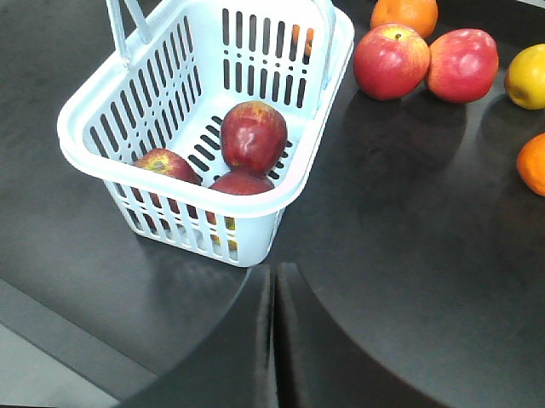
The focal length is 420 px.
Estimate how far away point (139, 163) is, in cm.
40.2
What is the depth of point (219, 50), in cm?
51.2
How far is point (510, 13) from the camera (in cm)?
65.9
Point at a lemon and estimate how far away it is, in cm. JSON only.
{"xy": [524, 76], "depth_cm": 55.2}
